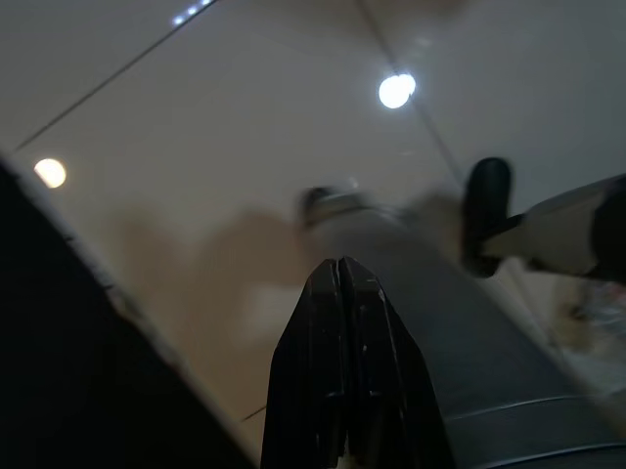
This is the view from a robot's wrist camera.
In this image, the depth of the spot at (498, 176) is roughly 58.4 centimetres.
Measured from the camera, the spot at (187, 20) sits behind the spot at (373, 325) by 46.5 centimetres.
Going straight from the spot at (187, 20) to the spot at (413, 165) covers 38.6 centimetres.
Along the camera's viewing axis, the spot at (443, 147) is 59.1 centimetres out.
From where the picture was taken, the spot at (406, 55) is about 56.2 centimetres away.
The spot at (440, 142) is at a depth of 59.0 centimetres.
